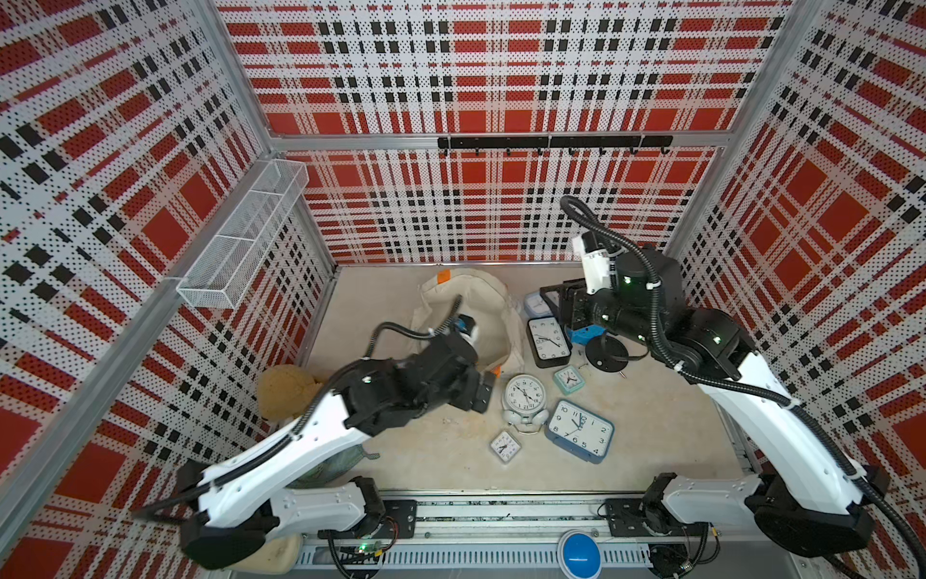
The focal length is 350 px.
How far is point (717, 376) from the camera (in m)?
0.39
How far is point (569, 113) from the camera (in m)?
0.88
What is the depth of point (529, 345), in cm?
103.3
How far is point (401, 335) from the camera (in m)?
0.47
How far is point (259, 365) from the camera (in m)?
0.89
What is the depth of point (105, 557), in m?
0.53
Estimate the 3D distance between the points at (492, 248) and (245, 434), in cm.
87.9
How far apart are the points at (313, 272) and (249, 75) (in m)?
0.56
